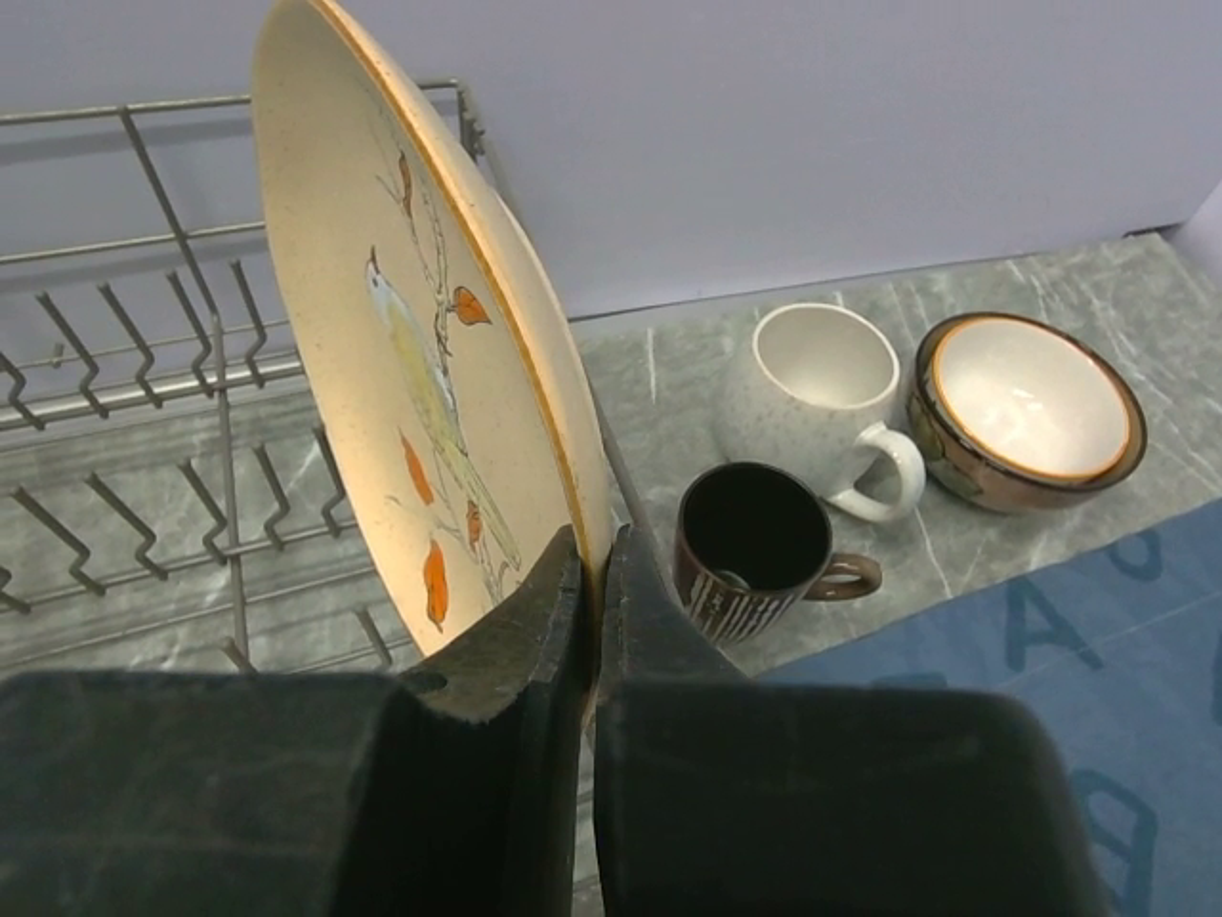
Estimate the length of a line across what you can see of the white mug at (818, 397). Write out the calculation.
Physical size ≈ 9.8 cm
Opposite edges: (734, 359), (909, 440)
Size in pixels = √((909 - 734)² + (440 - 359)²) = 193 px
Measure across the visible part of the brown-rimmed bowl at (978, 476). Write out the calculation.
Physical size ≈ 13.2 cm
Opposite edges: (907, 411), (1140, 411)
Size in pixels = 1140 - 907 = 233 px
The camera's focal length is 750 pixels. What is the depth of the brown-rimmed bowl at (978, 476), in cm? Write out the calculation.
Distance from the camera = focal length × physical size / size in pixels = 750 × 13.2 / 233 = 42.5 cm
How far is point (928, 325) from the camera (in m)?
0.544
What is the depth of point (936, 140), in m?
0.494
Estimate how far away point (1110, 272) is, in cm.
60.5
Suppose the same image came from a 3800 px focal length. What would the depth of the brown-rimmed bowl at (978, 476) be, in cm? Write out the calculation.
Distance from the camera = focal length × physical size / size in pixels = 3800 × 13.2 / 233 = 215.3 cm
